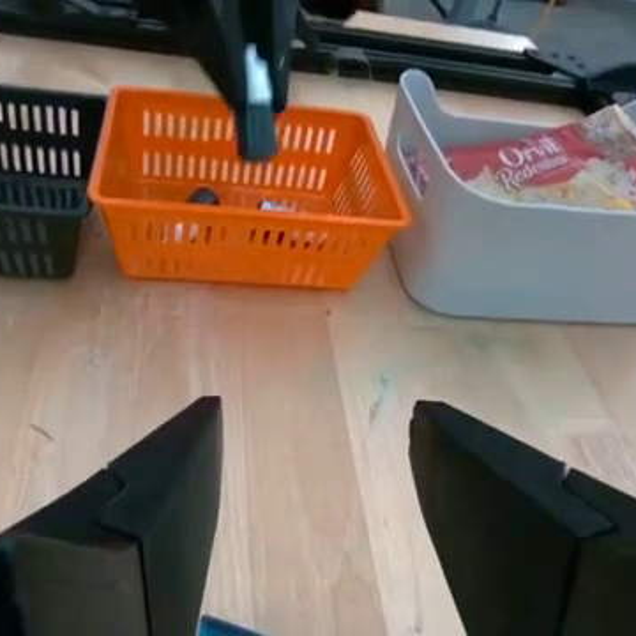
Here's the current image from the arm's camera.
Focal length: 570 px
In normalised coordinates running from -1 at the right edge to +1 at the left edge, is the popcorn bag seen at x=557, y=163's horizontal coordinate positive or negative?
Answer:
negative
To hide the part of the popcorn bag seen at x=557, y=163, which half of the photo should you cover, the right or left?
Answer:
right
